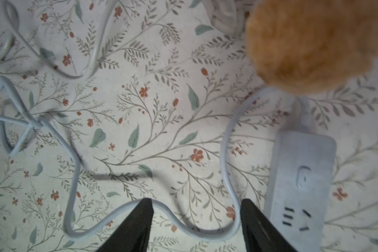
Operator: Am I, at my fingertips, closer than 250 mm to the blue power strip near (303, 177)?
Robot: yes
